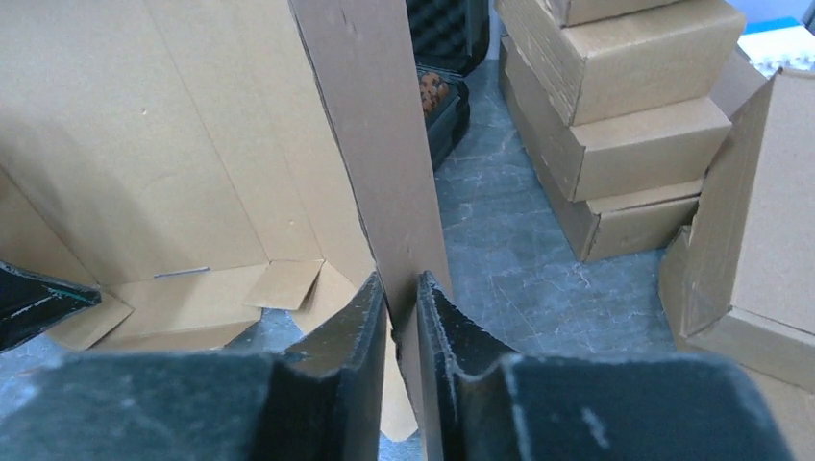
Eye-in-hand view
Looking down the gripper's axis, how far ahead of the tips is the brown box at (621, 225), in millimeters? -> 110 mm
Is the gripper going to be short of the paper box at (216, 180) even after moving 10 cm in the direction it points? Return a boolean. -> true
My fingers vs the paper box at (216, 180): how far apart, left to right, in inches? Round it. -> left: 6 in
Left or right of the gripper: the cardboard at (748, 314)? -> right
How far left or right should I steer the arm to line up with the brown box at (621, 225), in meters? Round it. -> right: 0.16 m
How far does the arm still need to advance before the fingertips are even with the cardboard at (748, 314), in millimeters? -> 10 mm
